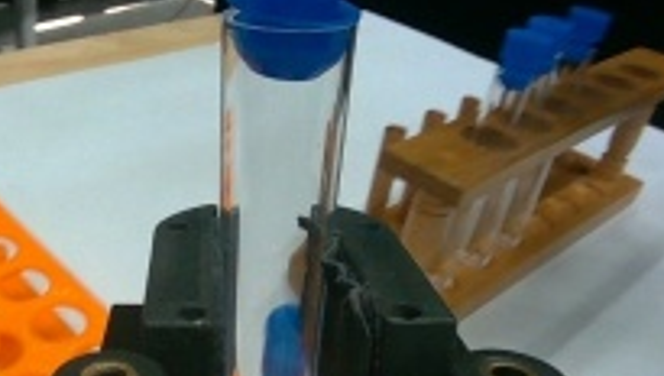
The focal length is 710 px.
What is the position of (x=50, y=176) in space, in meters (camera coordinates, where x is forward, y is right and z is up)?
(0.361, -0.151, 0.007)

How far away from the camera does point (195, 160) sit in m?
0.405

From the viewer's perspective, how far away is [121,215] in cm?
34.4

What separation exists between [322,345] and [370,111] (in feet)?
1.417

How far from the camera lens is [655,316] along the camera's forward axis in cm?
36.8

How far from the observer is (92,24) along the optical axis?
227.8 centimetres

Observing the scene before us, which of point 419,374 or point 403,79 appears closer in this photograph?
point 419,374

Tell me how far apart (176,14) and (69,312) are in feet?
7.899

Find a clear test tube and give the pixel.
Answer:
(286, 228)

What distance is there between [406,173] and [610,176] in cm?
23.0

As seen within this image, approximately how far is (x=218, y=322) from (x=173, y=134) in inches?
14.42

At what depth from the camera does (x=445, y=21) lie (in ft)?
4.197

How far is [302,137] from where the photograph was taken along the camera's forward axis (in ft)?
0.225

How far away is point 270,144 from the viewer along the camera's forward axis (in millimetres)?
69

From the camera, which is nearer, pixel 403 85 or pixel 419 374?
pixel 419 374

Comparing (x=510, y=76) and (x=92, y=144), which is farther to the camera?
(x=92, y=144)

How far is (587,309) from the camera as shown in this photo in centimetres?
36.1

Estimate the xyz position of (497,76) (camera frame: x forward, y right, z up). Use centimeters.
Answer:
(28.8, 6.1, 4.2)
